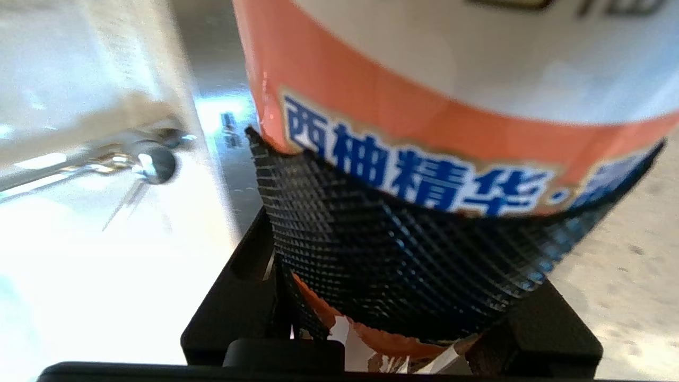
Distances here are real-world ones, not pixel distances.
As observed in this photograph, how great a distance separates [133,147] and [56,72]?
119 millimetres

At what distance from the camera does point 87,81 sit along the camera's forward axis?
0.418m

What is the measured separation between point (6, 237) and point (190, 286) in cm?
28.1

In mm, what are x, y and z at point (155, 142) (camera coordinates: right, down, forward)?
(-220, -63, 405)

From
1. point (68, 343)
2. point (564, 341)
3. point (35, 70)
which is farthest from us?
point (68, 343)

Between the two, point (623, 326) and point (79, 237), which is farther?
point (79, 237)

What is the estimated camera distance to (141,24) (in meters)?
0.417

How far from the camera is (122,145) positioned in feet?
1.329

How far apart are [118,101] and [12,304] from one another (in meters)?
0.307

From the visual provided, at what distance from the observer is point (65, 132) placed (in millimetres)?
413

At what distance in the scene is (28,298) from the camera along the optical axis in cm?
46.4

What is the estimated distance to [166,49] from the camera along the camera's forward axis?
1.306 ft

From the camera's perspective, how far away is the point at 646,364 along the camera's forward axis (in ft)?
0.424

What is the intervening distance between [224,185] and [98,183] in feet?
0.564

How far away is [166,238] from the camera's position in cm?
57.1

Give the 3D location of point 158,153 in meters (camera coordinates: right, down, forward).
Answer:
(-0.208, -0.048, 0.389)

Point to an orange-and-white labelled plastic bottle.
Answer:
(424, 105)
